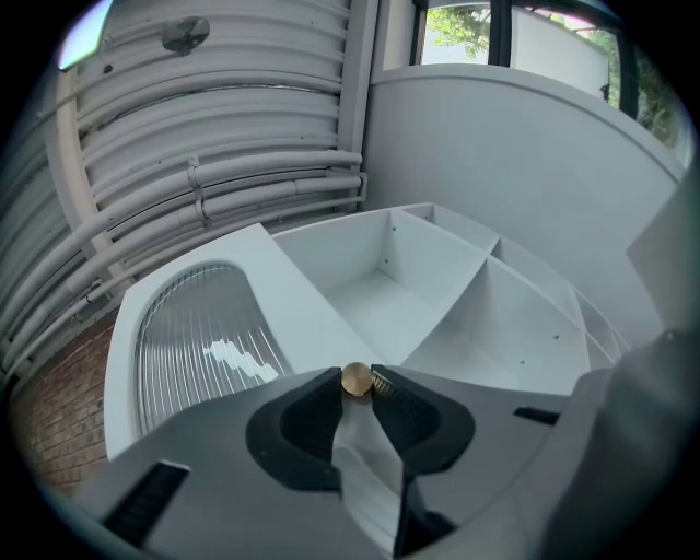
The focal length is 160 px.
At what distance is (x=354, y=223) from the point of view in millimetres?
436

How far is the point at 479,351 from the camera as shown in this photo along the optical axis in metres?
0.398

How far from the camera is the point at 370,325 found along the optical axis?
44.9 cm

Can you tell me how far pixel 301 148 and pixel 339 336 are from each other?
4.702 feet

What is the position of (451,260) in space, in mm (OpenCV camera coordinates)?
(272, -55, 410)

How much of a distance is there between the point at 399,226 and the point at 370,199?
0.957 meters

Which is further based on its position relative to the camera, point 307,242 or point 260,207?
point 260,207

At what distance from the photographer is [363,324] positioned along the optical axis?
0.450 m

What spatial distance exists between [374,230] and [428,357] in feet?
1.308

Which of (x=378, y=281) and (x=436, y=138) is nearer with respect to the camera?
(x=378, y=281)

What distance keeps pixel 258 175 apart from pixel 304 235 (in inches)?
41.34

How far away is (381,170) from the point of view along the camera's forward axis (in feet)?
3.608

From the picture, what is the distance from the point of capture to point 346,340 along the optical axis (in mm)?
133

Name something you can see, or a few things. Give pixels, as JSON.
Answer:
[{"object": "small brass knob", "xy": [357, 380]}]

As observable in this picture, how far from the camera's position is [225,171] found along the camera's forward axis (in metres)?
0.546

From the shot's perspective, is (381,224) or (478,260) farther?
(381,224)

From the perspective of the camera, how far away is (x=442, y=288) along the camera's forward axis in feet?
1.517

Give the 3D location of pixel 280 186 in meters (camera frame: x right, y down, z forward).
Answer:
(-0.376, -0.500, 0.762)
